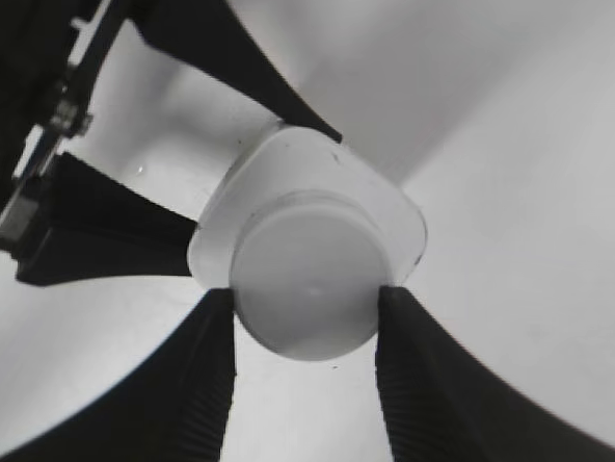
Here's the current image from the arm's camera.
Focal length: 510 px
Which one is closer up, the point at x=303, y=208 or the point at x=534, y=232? The point at x=303, y=208
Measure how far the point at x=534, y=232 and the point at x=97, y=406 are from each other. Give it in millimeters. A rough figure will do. 216 mm
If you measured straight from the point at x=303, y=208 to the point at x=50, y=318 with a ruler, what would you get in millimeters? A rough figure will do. 196 mm
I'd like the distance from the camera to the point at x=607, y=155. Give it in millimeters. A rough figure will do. 228 mm
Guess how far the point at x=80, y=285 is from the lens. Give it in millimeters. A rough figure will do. 251 mm
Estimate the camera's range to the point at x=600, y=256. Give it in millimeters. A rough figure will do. 242 mm
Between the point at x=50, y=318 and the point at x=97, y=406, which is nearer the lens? The point at x=97, y=406
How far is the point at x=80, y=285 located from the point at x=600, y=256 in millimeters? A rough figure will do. 250 mm
